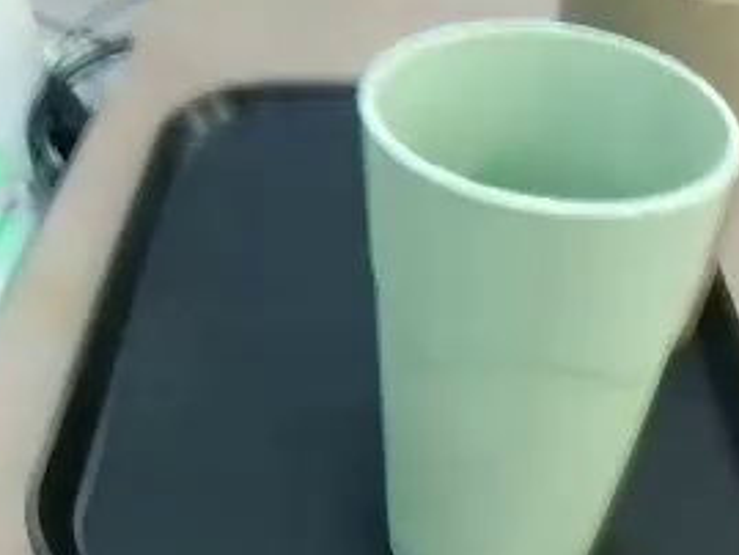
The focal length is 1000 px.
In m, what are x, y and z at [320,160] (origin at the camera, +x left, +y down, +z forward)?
(0.025, -0.059, 0.500)

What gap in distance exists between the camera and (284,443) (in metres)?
0.353

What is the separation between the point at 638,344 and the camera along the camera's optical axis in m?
0.221

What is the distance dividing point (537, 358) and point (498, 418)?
0.024 metres

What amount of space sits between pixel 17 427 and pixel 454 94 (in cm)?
21.2

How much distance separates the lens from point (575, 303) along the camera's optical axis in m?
0.206

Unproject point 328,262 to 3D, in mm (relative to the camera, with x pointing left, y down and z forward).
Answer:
(18, -7, 435)

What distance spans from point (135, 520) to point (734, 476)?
0.701 feet

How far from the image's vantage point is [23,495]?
330mm

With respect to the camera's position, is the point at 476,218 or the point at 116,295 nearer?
the point at 476,218

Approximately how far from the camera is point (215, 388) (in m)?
0.374

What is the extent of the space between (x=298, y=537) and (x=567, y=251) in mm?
165

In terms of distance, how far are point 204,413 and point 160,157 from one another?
16.5 cm

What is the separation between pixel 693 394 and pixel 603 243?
0.667 feet

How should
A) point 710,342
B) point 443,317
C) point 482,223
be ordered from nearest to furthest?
point 482,223 < point 443,317 < point 710,342

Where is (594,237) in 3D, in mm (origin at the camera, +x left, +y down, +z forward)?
(-45, -8, 193)

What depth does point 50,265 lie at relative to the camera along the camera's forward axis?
43.1cm

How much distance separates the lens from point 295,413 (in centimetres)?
36.4

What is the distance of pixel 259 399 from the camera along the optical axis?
369mm

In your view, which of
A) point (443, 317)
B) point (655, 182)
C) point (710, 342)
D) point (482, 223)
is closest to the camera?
point (482, 223)

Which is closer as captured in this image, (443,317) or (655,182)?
(443,317)

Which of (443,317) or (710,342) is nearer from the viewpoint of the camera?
(443,317)

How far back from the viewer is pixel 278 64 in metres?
0.587
